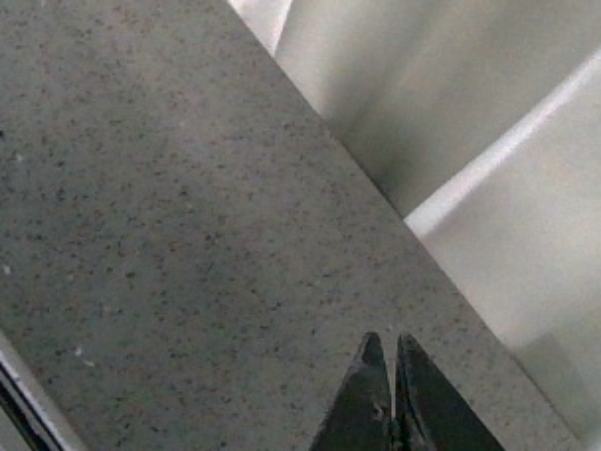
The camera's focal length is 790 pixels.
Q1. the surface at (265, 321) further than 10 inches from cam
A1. yes

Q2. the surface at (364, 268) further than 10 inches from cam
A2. yes

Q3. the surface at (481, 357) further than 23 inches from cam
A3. no

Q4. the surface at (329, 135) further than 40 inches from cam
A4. no

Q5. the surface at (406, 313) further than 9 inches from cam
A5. yes

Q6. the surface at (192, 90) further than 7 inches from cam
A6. yes

